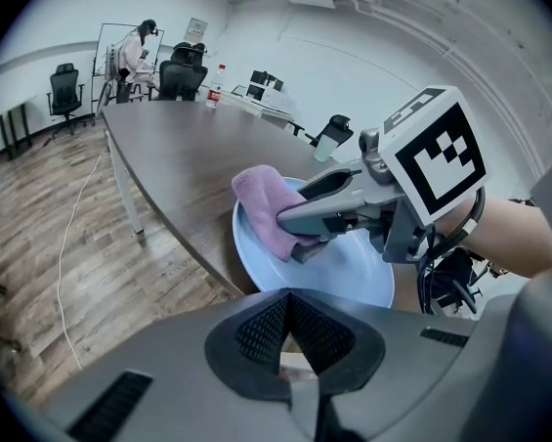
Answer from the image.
Q: checking depth order, pixel x=186, y=114 or pixel x=347, y=294 nearer the camera?
A: pixel x=347, y=294
Q: What's the depth of pixel x=229, y=108 in this frame in cm?
A: 76.4
Q: At what distance from the camera does pixel x=302, y=112 appear in cm?
A: 227.1
Q: Depth estimate for pixel x=166, y=279, please. Give it in cm.
A: 77.0
Q: Of pixel x=379, y=243 and pixel x=240, y=203, which is a longer way from the camera?
A: pixel x=240, y=203
Q: Calculate the distance from pixel x=240, y=203 to pixel x=229, y=108. Give it in cm.
A: 93.1
